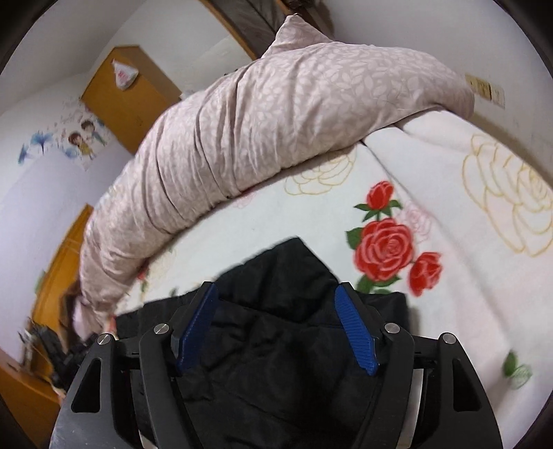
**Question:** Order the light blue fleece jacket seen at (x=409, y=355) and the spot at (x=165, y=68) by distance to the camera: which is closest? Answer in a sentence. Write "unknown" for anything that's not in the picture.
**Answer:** unknown

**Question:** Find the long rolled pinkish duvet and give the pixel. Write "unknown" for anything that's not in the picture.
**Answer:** (x=277, y=121)

